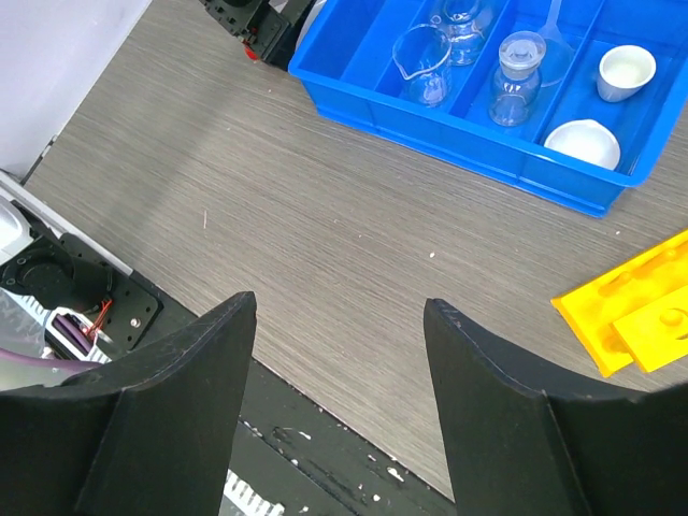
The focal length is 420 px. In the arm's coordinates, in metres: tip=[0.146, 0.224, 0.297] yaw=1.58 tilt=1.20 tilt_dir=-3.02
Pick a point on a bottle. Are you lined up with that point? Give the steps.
Bottle: at (517, 81)
Where the gripper would land if it went straight down: (427, 360)
Offset right in the image ≈ 0.103 m
Offset up in the image ≈ 0.240 m
Image right, in the arm's axes = (cos(yaw), sin(yaw)) = (cos(1.58), sin(1.58)) = (-0.009, 1.000)
Image up, in the arm's axes = (-sin(yaw), cos(yaw)) = (-1.000, -0.009)
Move = offset right × image right + offset up × image up = 0.103 × (-0.009, 1.000) + 0.240 × (-1.000, -0.009) = (-0.241, 0.101) m
New position = tip + move = (0.146, 0.224) + (-0.241, 0.101) = (-0.095, 0.325) m
Distance to move = √((-0.241)² + 0.101²) = 0.261 m
Lined up (within 0.02 m)? 0.261 ≥ 0.02, so no
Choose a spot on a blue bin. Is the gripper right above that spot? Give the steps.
Blue bin: at (342, 63)
Where the gripper would land if it went straight down: (427, 360)
Offset right in the image ≈ -0.080 m
Offset up in the image ≈ 0.348 m
Image right, in the arm's axes = (cos(yaw), sin(yaw)) = (cos(1.58), sin(1.58)) = (-0.009, 1.000)
Image up, in the arm's axes = (-sin(yaw), cos(yaw)) = (-1.000, -0.009)
Move = offset right × image right + offset up × image up = -0.080 × (-0.009, 1.000) + 0.348 × (-1.000, -0.009) = (-0.347, -0.083) m
New position = tip + move = (0.146, 0.224) + (-0.347, -0.083) = (-0.201, 0.141) m
Distance to move = √((-0.347)² + (-0.083)²) = 0.357 m
Lined up (within 0.02 m)? 0.357 ≥ 0.02, so no
